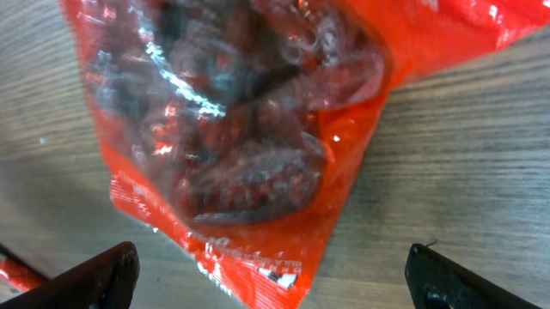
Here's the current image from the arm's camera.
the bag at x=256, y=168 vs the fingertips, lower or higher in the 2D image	higher
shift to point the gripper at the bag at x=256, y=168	5 millimetres to the left, 31 millimetres up
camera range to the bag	86 millimetres
